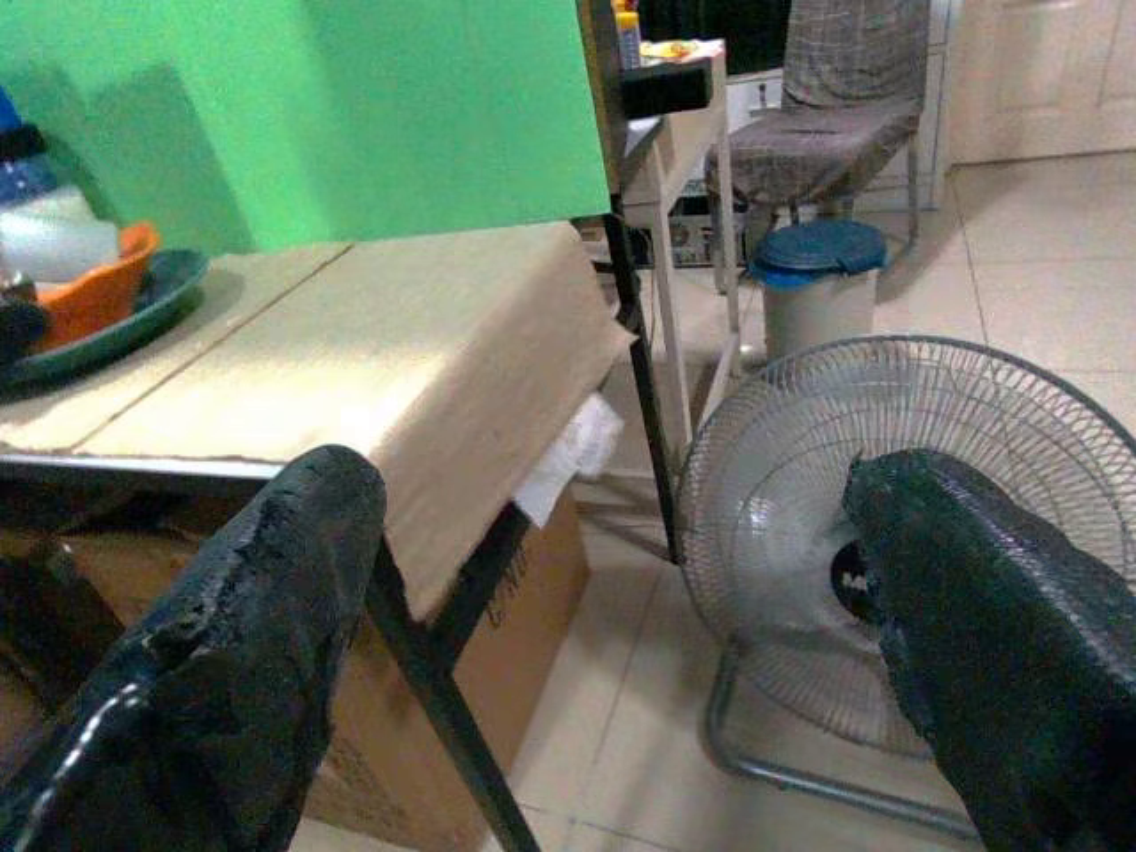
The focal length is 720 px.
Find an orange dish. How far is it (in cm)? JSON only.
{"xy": [96, 300], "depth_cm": 53.8}
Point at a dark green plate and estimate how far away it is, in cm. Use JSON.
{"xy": [167, 297], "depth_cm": 55.7}
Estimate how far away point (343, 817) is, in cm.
88.5
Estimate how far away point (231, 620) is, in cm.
6.4
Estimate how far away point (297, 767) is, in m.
0.071
